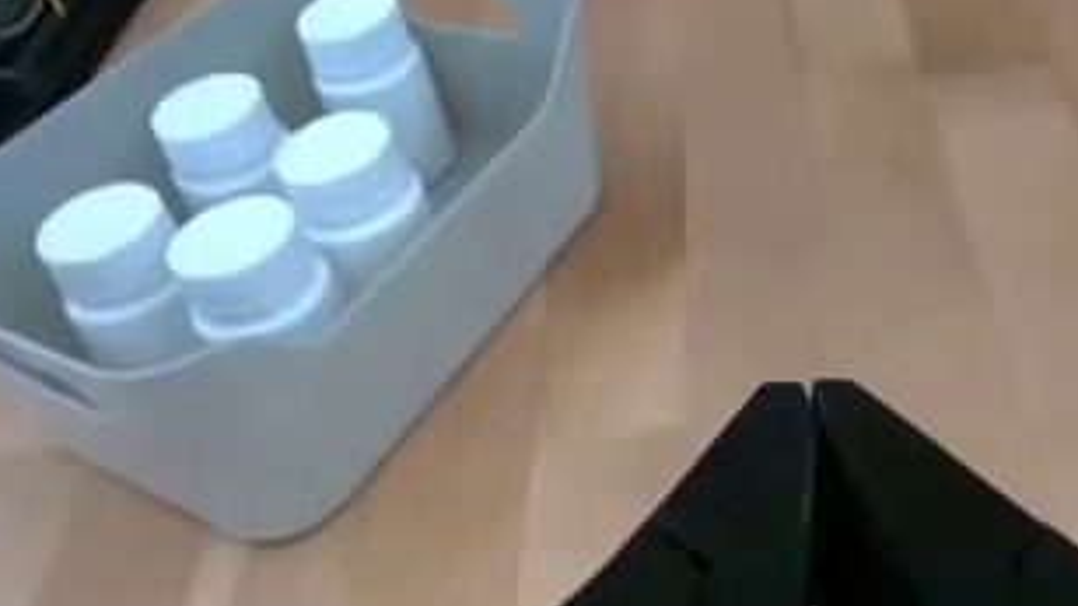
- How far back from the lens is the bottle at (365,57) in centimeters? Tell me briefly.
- 39 centimetres or so.
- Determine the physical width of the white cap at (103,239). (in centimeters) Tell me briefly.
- About 3 centimetres, judging by the image.
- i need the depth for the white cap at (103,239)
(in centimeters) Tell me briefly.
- Close to 31 centimetres.
